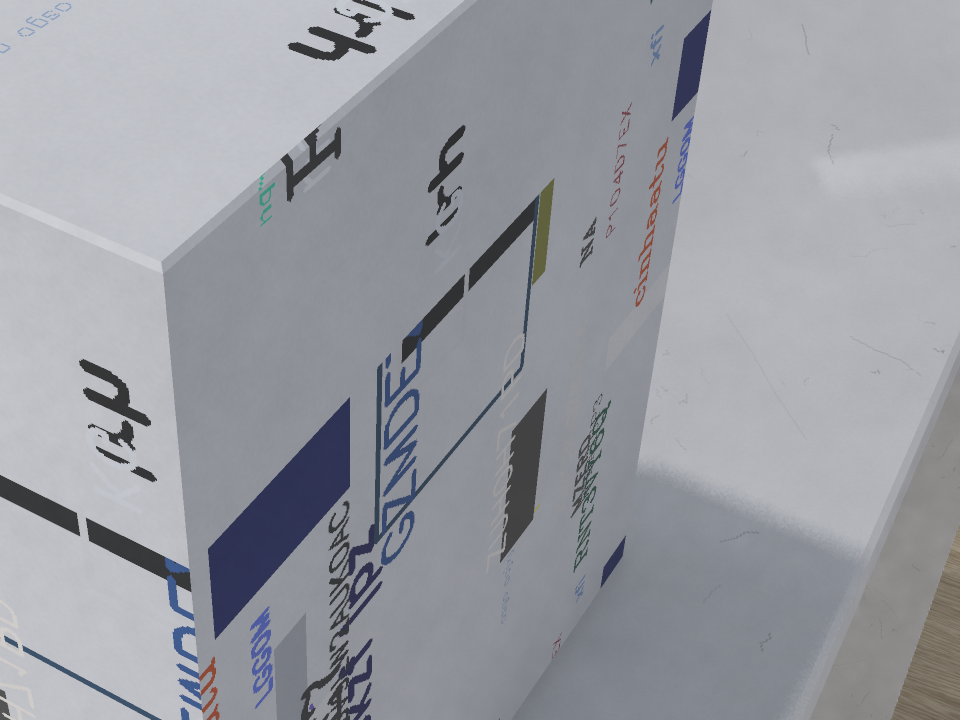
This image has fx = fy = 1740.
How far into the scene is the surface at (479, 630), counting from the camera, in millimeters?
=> 346 mm
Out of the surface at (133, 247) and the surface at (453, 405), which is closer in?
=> the surface at (133, 247)
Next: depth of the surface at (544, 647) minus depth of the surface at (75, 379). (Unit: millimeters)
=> 189 mm
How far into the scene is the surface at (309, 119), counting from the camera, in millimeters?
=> 210 mm
